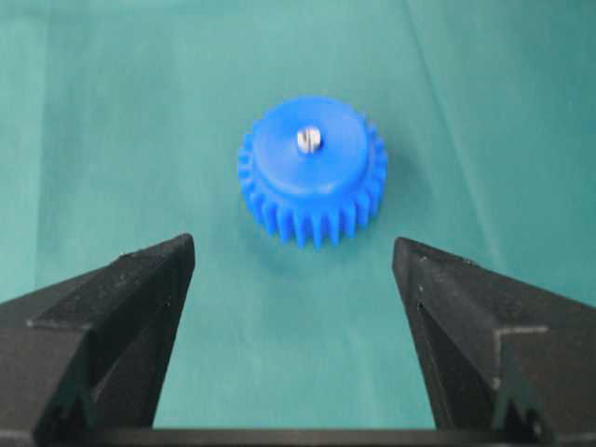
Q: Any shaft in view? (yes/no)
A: Yes.
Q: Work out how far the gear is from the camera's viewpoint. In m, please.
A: Around 0.298 meters.
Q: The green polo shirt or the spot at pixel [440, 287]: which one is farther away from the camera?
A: I can't see the green polo shirt here.
